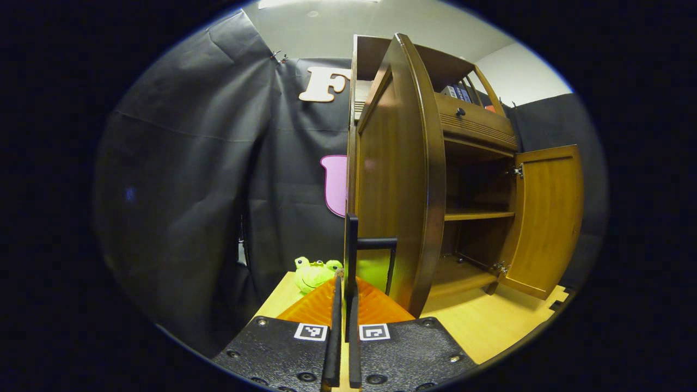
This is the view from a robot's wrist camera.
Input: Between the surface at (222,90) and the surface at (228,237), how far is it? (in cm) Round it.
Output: 49 cm
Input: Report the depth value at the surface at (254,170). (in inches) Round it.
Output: 21 in
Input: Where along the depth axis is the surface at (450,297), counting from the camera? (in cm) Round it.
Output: 40 cm
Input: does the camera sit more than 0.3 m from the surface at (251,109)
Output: yes
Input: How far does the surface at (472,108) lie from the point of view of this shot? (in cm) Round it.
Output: 31 cm
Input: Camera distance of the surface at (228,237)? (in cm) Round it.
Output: 39 cm
